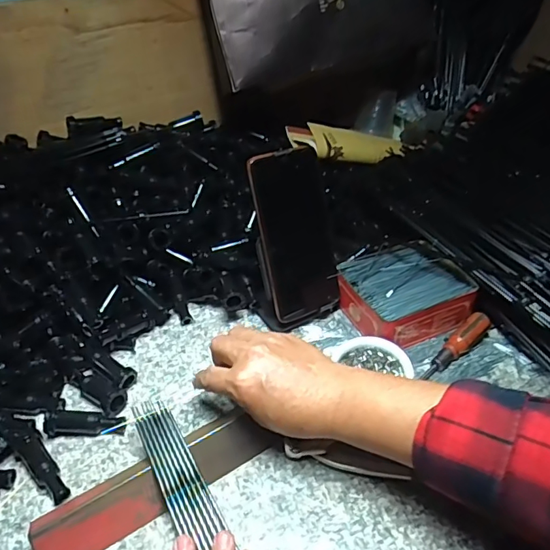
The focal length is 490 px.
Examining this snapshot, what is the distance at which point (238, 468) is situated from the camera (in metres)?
0.404

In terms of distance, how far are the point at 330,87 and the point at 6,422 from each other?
0.656 meters

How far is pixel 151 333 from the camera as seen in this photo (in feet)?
1.731

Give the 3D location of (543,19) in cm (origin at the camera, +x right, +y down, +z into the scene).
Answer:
(41.9, -39.9, 76.7)

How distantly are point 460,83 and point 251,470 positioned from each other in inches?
25.37

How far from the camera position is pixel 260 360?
1.229 feet

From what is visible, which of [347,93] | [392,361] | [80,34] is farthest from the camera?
[347,93]

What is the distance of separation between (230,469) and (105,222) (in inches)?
12.26

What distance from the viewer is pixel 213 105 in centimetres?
69.6

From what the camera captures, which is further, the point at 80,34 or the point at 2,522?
the point at 80,34

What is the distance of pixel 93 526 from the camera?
0.357 meters

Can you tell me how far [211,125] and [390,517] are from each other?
1.790ft

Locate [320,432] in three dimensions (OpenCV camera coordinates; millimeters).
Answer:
(33, 115, 360)

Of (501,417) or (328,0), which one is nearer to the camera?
(501,417)

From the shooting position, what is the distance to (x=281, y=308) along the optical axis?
0.501m

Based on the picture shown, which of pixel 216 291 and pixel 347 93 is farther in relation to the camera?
pixel 347 93

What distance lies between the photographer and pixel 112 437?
42.8 centimetres

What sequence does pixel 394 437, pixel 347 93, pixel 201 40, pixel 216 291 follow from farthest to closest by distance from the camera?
1. pixel 347 93
2. pixel 201 40
3. pixel 216 291
4. pixel 394 437

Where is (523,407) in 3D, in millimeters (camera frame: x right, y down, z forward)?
(154, 82, 304)

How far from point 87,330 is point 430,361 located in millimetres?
341

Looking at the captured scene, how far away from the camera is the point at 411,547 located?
356 millimetres

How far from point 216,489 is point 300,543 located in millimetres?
77

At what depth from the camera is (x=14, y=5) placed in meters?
0.549
